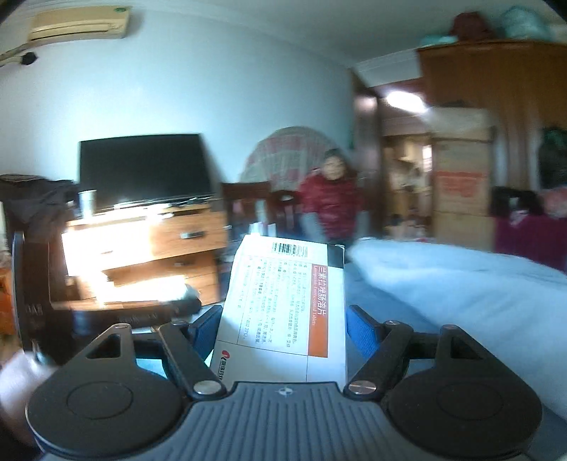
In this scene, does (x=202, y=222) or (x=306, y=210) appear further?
(x=306, y=210)

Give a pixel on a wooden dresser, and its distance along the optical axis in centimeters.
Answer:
[142, 248], 107.2 centimeters

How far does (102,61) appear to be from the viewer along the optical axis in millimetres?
1138

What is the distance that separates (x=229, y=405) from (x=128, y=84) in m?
2.02

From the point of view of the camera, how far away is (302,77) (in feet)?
7.30

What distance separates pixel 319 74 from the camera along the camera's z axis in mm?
2346

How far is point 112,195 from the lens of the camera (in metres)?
1.25

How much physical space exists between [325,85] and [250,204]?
5.267 ft

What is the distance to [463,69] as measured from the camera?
4.665ft

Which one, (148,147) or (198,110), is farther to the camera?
(198,110)

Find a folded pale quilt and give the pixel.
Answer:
(461,284)

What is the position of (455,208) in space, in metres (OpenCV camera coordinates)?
(1.126, -0.252, 1.495)

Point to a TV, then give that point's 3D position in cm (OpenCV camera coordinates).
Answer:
(142, 170), at (-88.6, -46.5, 140.7)

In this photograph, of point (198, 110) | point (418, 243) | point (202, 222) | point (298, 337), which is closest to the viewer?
point (298, 337)

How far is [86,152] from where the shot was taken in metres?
1.20

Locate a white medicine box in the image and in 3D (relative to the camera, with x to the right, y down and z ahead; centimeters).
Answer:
[284,312], at (-0.1, 3.3, 12.8)

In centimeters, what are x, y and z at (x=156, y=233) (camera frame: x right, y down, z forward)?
(-59.4, -6.1, 110.3)

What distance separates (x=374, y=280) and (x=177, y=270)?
1.01m

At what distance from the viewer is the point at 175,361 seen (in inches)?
2.60

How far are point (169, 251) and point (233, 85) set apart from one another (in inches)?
58.69

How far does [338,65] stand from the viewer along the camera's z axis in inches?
98.13
